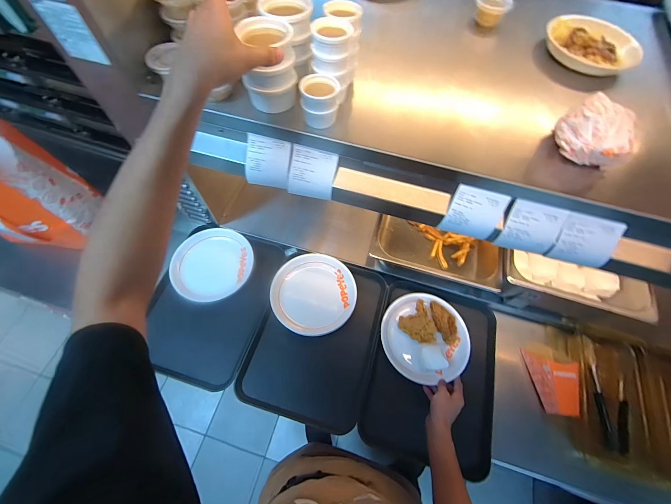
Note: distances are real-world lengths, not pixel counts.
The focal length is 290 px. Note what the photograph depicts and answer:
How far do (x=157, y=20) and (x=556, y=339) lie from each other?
1.129 meters

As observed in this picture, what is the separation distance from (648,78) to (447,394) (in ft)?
2.667

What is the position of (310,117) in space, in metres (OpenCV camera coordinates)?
(-0.040, -0.212, 0.456)

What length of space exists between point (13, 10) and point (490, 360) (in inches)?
49.71

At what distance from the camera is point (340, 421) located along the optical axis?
658mm

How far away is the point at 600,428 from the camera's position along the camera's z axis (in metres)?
0.673

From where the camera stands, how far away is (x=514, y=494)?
129.2 centimetres

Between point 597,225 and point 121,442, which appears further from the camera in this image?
point 597,225

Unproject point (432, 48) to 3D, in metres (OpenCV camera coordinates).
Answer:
(0.196, -0.413, 0.587)

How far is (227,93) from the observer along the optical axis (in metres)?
0.480

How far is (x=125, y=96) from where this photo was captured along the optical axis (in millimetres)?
502

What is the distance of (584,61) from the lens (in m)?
0.529

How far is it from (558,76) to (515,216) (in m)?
0.335

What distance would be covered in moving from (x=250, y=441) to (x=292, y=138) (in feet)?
4.399

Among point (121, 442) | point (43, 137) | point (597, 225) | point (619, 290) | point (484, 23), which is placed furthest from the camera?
point (43, 137)

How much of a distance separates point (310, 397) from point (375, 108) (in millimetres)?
632

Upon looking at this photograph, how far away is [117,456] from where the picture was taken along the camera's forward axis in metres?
0.211

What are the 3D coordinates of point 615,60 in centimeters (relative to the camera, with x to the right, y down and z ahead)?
(52.0, -35.5, 53.7)

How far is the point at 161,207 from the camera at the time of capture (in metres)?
0.312

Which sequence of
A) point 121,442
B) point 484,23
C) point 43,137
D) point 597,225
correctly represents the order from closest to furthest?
point 121,442
point 597,225
point 484,23
point 43,137

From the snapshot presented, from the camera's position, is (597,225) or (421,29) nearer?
(597,225)

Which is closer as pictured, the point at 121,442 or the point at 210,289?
the point at 121,442

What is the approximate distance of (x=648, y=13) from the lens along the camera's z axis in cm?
66.3
